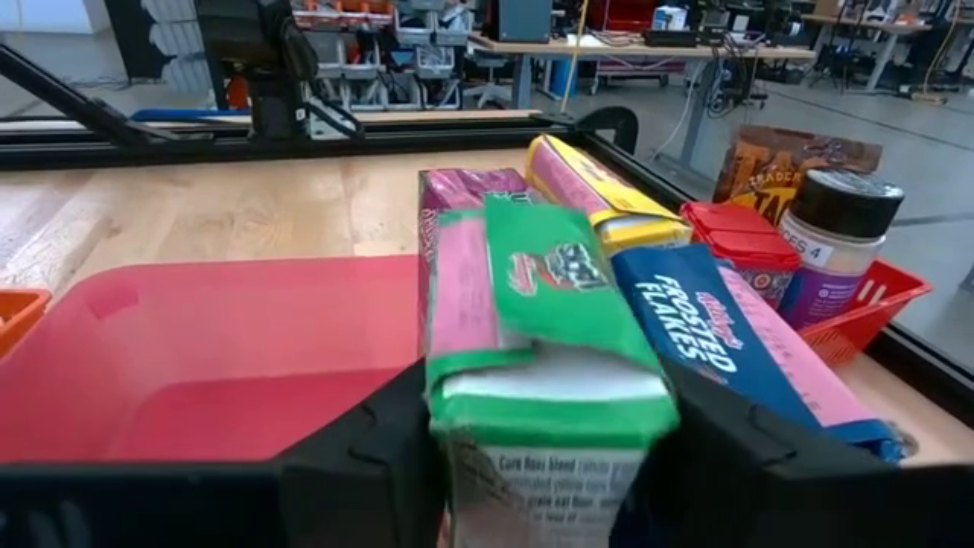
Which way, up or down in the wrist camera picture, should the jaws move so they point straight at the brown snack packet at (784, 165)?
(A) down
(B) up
(B)
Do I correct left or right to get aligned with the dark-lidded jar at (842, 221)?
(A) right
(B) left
(A)
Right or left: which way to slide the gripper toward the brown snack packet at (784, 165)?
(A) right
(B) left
(A)
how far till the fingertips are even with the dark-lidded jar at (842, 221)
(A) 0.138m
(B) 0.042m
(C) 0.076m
(A)
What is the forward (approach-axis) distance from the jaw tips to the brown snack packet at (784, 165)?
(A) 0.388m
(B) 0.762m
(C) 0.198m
(C)
